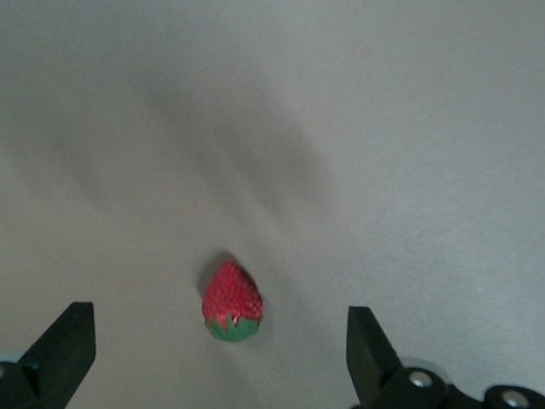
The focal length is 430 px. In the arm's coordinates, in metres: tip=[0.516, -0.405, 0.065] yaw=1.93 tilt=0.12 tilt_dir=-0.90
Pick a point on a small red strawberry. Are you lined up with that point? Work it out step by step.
Small red strawberry: at (231, 307)
Where the gripper would land: (242, 272)
Offset right in the picture ≈ -0.003 m
Offset up in the picture ≈ -0.012 m
Picture right, in the arm's axes = (cos(yaw), sin(yaw)) = (cos(1.93), sin(1.93)) = (-0.352, 0.936)
Picture up, in the arm's axes = (-sin(yaw), cos(yaw)) = (-0.936, -0.352)
Move = offset right × picture right + offset up × picture up = -0.003 × (-0.352, 0.936) + (-0.012) × (-0.936, -0.352) = (0.012, 0.001) m
Target = tip + move = (0.516, -0.405) + (0.012, 0.001) = (0.528, -0.404) m
Length of the move = √(0.012² + 0.001²) = 0.012 m
Lined up (within 0.02 m)? 0.012 < 0.02, so yes
